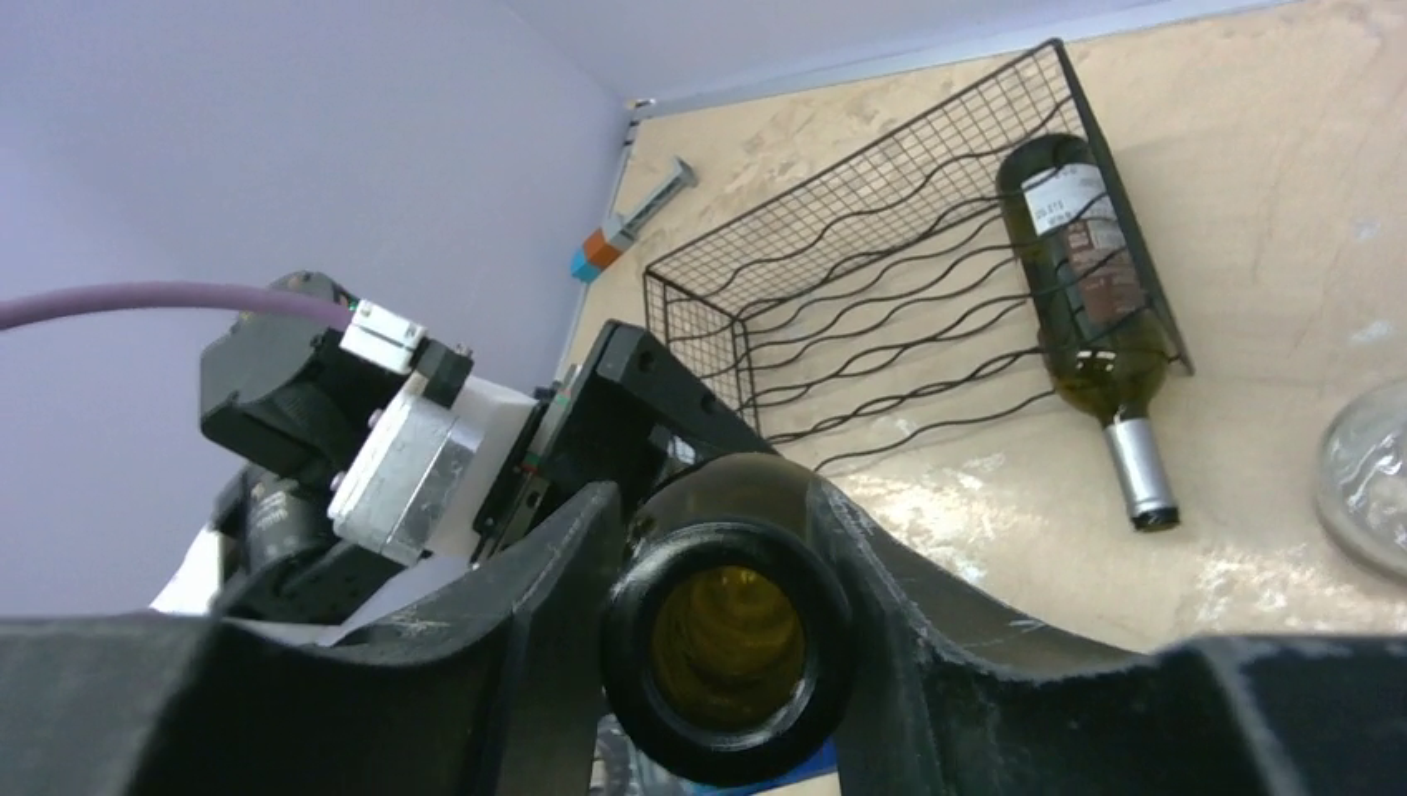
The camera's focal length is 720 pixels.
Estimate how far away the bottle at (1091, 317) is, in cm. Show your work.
Real span: about 29.0 cm
Endpoints: (1025, 144), (1172, 526)
Apparent span = sqrt((1172 - 1025)^2 + (526 - 144)^2) = 409 px
Depth = focal length * real span / apparent span = 720 * 29.0 / 409 = 51.1 cm
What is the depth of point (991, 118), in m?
0.648
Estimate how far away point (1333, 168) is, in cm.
47.7
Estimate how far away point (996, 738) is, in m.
0.053
